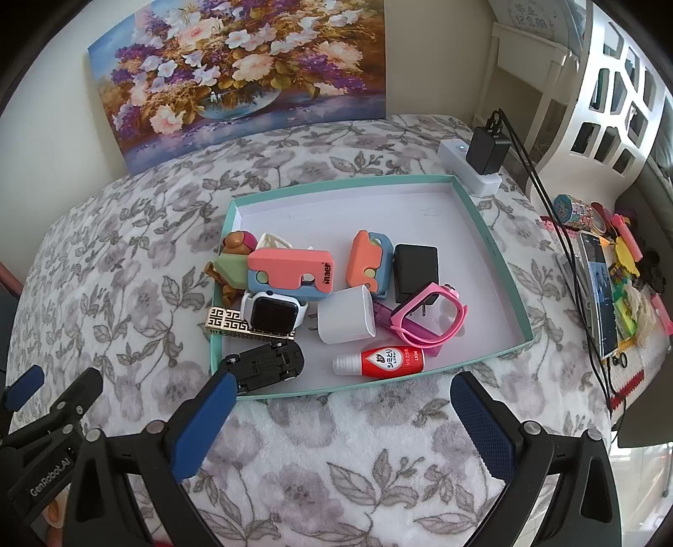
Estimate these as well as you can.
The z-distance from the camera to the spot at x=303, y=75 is 13.4 inches.
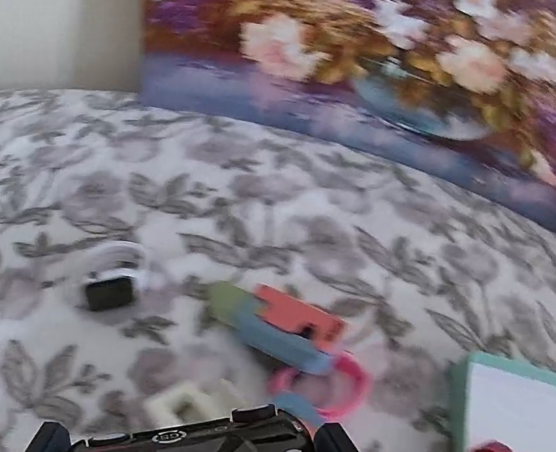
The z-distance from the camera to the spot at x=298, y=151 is 16.9 inches.
